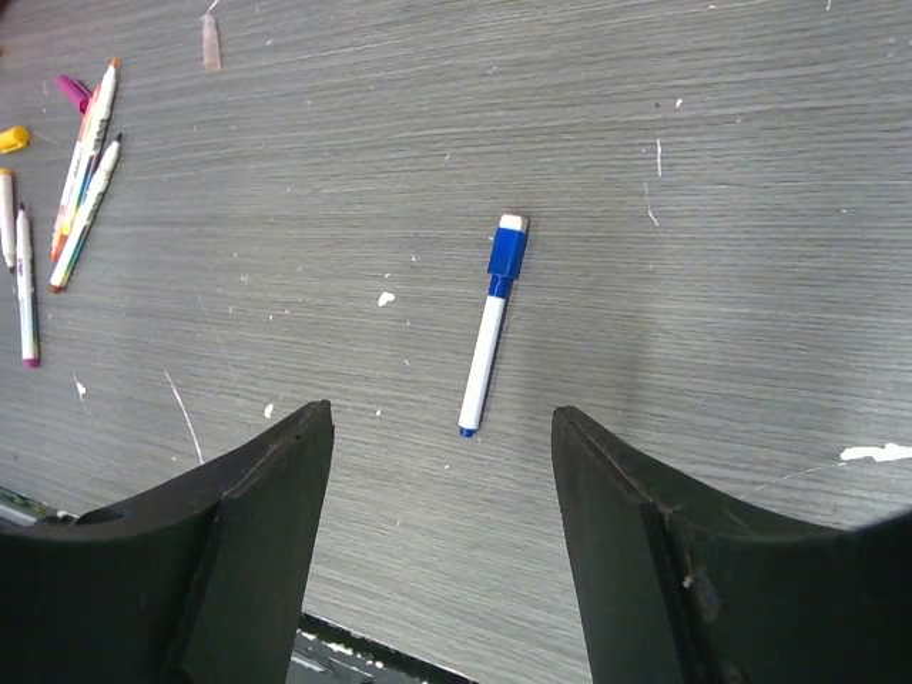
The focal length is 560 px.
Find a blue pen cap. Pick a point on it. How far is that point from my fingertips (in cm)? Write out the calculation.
Where the fingertips would meet: pixel (440, 415), depth ≈ 14.9 cm
Blue pen cap: pixel (508, 250), depth ≈ 26.6 cm
Ahead = object depth - fingertip depth = 26.6 - 14.9 = 11.7 cm
Right of the fingertips ≈ 3.0 cm
Down from the fingertips ≈ -6.5 cm
Distance = sqrt(ahead^2 + right^2 + down^2) = sqrt(11.7^2 + 3.0^2 + (-6.5)^2) = 13.7 cm
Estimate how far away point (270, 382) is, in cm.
34.4
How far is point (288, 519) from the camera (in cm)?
11.1
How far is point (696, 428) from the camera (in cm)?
24.2
